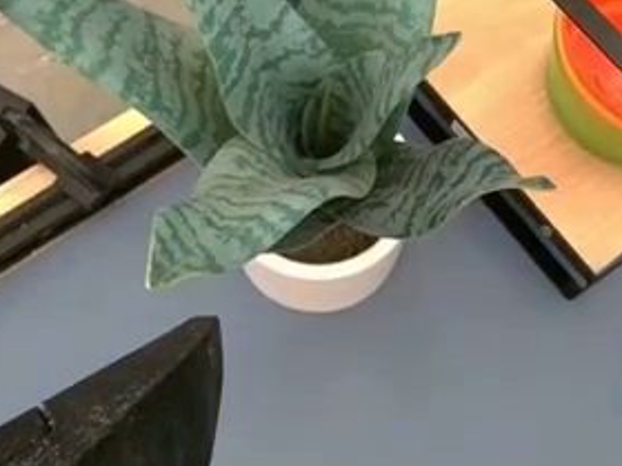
Please report the distance between the lens and the potted plant at (314,152). (Unit: cm) Answer in a sentence.
Along the camera's viewing axis, the potted plant at (314,152) is 29.7 centimetres out.
